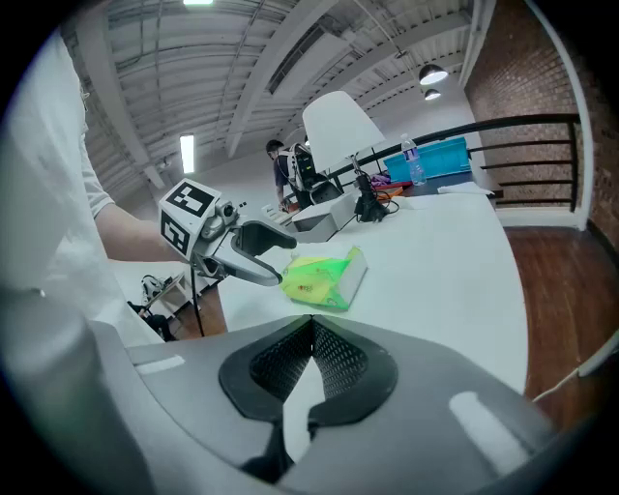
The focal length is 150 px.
Question: I want to know how far the point at (308, 279) is from the camera. Give it in inches.
Answer: Approximately 8.4 inches.

Question: Locate any pack and estimate the distance from the camera (inches). Answer 'not visible' if you can't see it.
Answer: (324, 276), 7.7 inches

